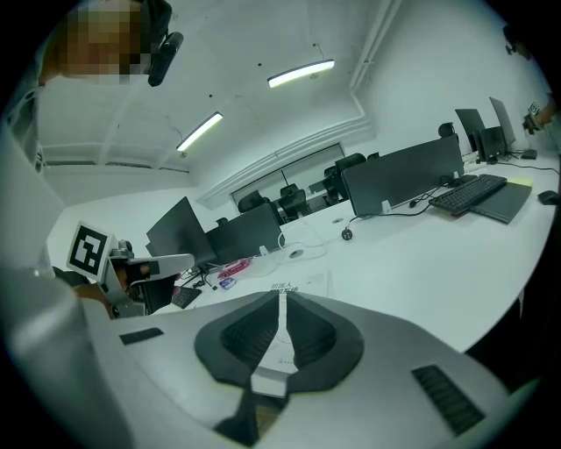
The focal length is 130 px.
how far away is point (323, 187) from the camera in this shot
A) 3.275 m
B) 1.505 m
A
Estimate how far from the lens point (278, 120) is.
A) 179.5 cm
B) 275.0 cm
B
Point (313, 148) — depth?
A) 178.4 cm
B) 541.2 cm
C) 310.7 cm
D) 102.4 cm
C
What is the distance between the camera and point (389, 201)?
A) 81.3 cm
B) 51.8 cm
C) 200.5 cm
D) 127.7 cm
B
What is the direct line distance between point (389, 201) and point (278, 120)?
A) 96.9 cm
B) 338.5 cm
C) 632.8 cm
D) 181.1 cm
B
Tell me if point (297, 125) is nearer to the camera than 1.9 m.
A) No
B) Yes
A
